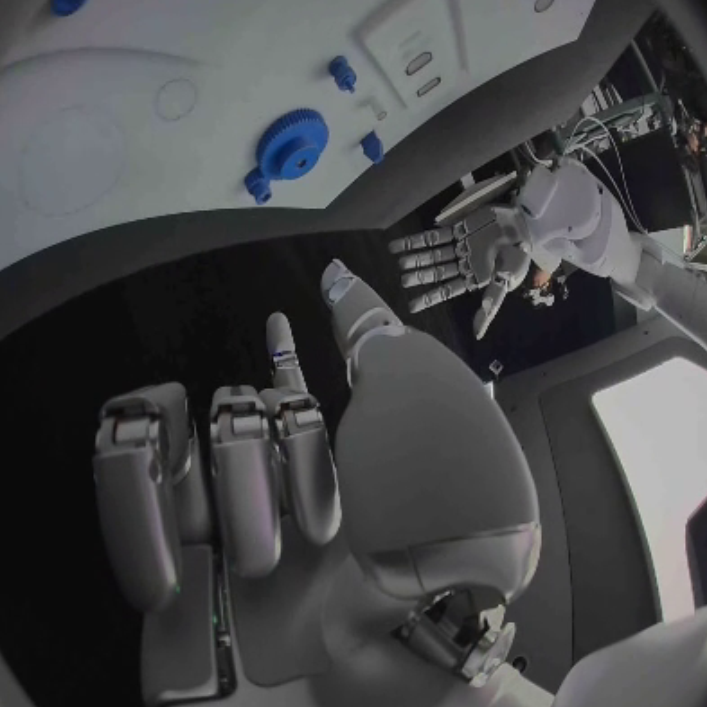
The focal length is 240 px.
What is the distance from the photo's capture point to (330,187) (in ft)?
0.943

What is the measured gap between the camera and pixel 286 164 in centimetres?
16.8

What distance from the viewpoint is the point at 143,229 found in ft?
0.464

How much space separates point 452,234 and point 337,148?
0.179 metres

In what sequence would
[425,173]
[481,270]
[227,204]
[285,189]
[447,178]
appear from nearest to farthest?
1. [227,204]
2. [285,189]
3. [481,270]
4. [425,173]
5. [447,178]

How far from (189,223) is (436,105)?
0.887 feet

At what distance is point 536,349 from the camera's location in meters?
2.452

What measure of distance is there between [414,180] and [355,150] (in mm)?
254

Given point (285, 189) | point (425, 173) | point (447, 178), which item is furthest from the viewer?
point (447, 178)

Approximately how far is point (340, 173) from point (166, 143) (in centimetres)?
21.0

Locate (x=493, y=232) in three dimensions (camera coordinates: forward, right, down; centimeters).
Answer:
(27.1, 18.2, -12.6)

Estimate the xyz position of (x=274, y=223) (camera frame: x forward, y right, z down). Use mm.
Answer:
(306, -108, -144)

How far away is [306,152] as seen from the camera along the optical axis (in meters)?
0.169

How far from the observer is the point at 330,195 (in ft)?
1.011

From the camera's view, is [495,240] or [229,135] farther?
[495,240]

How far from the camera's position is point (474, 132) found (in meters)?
0.309

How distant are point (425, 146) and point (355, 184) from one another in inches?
4.61

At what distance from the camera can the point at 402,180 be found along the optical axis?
0.403m

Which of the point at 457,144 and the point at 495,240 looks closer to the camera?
the point at 495,240

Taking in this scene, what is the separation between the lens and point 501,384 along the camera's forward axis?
2.837 metres

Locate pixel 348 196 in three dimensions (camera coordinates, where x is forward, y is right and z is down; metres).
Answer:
(0.362, -0.008, -0.203)
